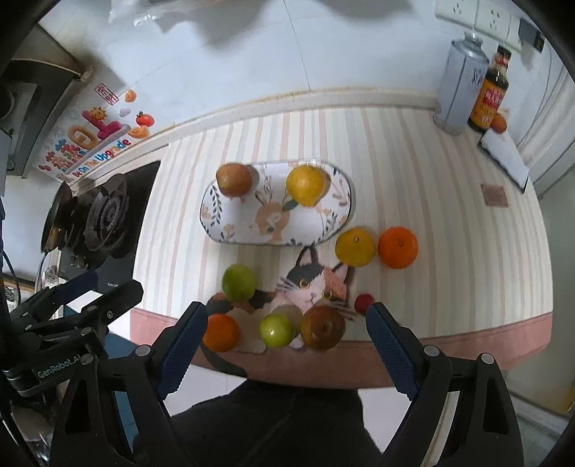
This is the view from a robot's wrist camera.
For an observer opposite the camera and looking at it, does the lemon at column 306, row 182 appear to the left of the orange at column 398, row 248? Format: JSON -> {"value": "no"}
If y grows downward from the top of the photo, does the brown apple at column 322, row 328 have a bigger y than the orange at column 398, row 248? Format: JSON -> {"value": "yes"}
From the camera's viewpoint, on which side of the lemon is the orange at column 398, row 248 not located: right or left? Format: JSON -> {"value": "left"}
A graduated filter darkens the photo progressively toward its bottom edge. Which of the lemon or the small red fruit at column 364, row 300 gets darkened more? Format: JSON -> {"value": "the small red fruit"}
If detections are sorted by top-left-origin y in descending order, which comes first, the brown apple or the lemon? Format: JSON -> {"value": "the brown apple"}
